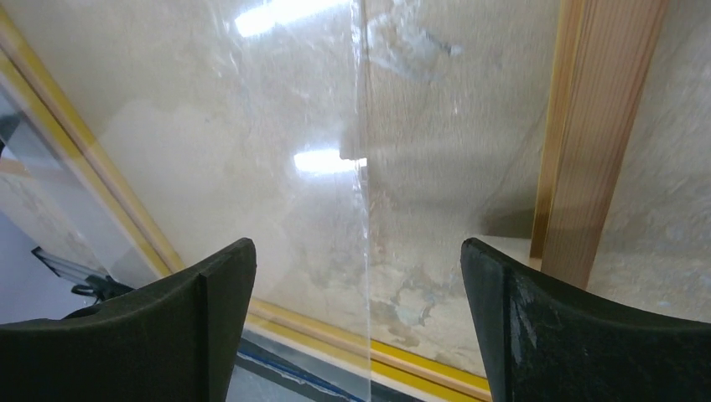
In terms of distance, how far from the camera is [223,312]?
11.3 cm

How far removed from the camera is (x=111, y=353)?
63 mm

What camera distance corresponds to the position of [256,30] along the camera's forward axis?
141 millimetres

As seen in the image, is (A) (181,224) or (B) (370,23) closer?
(B) (370,23)

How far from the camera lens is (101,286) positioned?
0.543 m

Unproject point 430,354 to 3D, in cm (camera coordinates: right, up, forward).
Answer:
(4.5, -9.8, 24.0)

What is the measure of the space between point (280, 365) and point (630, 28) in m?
0.395

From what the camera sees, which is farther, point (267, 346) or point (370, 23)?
point (267, 346)

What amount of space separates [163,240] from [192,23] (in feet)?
0.758

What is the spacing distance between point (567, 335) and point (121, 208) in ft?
1.116

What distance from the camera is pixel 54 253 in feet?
2.000

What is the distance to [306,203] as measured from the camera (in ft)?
0.647

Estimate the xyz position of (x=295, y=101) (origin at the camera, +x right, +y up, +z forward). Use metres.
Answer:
(-0.028, 0.045, 0.155)

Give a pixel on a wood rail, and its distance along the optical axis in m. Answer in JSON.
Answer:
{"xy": [587, 126], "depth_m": 0.092}

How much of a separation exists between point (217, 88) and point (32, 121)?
0.228 metres

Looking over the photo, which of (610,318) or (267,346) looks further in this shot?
(267,346)

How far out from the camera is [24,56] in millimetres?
233

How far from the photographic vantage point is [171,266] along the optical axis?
0.339m
